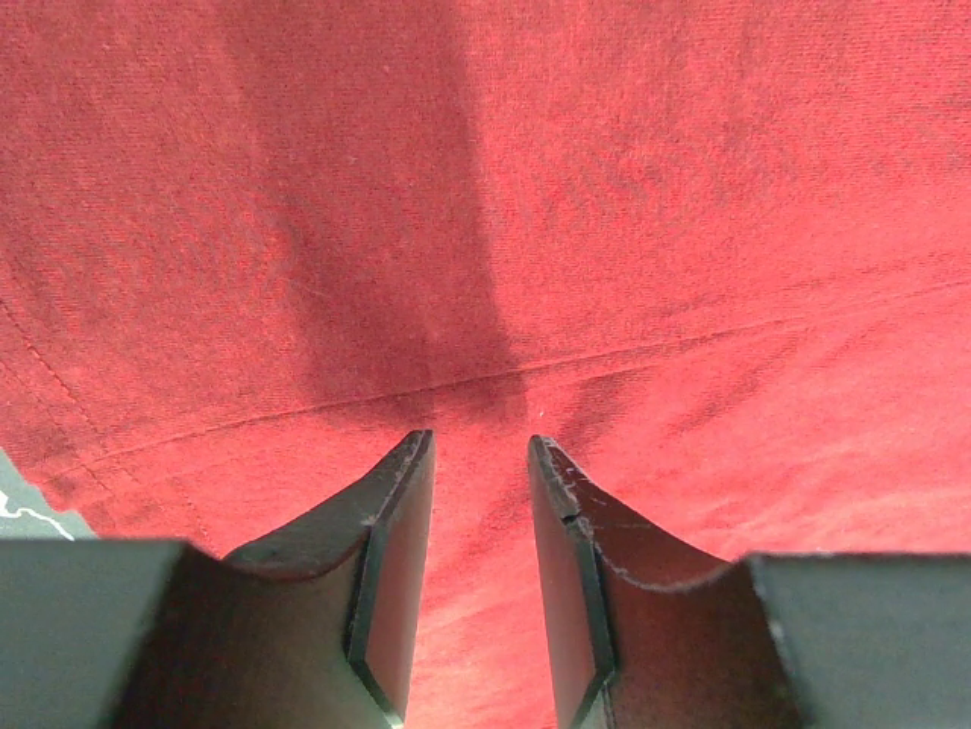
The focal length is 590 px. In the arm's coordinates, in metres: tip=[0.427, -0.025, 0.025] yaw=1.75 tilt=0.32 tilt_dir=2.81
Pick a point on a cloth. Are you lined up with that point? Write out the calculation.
Cloth: pixel (656, 236)
Spot straight below the gripper: (474, 421)
Offset right in the image ~ 0.041 m
Offset up in the image ~ 0.051 m
Image right, in the arm's axes = (cos(yaw), sin(yaw)) = (cos(1.75), sin(1.75)) = (-0.178, 0.984)
Image up, in the arm's axes = (-sin(yaw), cos(yaw)) = (-0.984, -0.178)
Move = offset right * image right + offset up * image up = 0.041 * (-0.178, 0.984) + 0.051 * (-0.984, -0.178) = (-0.057, 0.031) m
Goal = tip + move = (0.427, -0.025) + (-0.057, 0.031) = (0.370, 0.006) m
Distance to move = sqrt((-0.057)**2 + 0.031**2) = 0.065 m
Lined up (within 0.02 m)? 0.065 >= 0.02, so no
